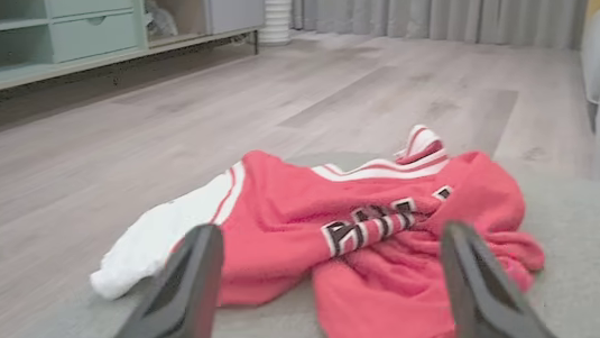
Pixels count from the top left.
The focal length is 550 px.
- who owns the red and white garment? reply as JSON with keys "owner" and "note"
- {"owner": null, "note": "can't tell who owns it from a photo"}
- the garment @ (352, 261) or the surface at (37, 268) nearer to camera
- The garment @ (352, 261) is in front.
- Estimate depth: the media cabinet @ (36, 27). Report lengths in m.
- Roughly 1.93 m.
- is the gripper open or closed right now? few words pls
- Open, fingers spread apart
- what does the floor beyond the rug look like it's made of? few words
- Wood or wood-look planks
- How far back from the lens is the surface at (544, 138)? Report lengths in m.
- It's roughly 1.73 m from the lens.
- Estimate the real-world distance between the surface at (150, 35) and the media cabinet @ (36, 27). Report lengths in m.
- I'd say 0.68 m.
